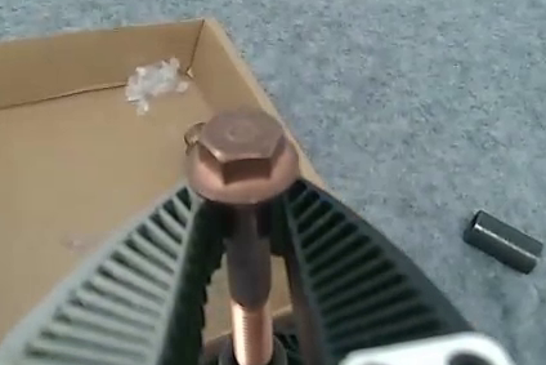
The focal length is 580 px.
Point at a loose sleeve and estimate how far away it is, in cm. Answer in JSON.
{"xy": [504, 243], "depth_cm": 28.7}
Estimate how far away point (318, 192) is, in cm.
11.4
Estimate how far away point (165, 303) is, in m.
0.088
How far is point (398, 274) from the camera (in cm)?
9.4
